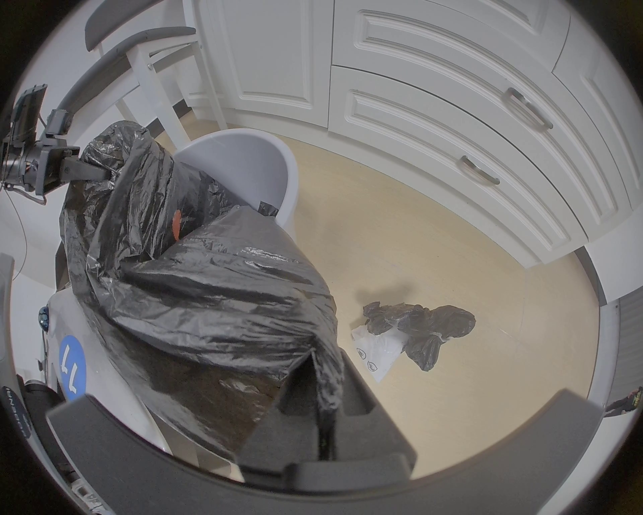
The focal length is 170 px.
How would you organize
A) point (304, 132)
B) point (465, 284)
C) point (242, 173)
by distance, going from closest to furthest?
1. point (242, 173)
2. point (465, 284)
3. point (304, 132)

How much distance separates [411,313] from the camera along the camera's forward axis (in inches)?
9.11

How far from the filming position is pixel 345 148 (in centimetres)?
46.6

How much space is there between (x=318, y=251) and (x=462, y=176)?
0.399 metres

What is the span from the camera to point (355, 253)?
1.262ft

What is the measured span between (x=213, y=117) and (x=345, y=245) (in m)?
0.874

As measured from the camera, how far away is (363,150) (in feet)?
1.436

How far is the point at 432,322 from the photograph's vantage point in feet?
0.647

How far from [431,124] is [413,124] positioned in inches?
1.53

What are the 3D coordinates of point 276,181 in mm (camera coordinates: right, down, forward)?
(-56, -97, 204)

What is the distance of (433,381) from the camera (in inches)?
11.25

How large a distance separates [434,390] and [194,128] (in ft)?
4.315

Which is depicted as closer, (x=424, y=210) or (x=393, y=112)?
(x=393, y=112)

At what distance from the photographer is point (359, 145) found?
429mm

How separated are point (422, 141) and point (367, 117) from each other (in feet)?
0.465

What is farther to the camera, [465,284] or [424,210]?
[424,210]

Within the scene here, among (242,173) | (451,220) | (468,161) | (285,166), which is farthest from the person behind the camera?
(451,220)

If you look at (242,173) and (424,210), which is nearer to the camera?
(242,173)

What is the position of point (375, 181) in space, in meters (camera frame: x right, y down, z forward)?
(0.157, -0.221, 0.463)

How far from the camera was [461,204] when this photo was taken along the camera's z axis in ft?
1.282

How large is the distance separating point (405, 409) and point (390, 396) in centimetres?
5.2

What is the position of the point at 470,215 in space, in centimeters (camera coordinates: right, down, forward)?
(43.3, -12.2, 39.6)

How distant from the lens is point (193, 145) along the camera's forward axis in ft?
0.588
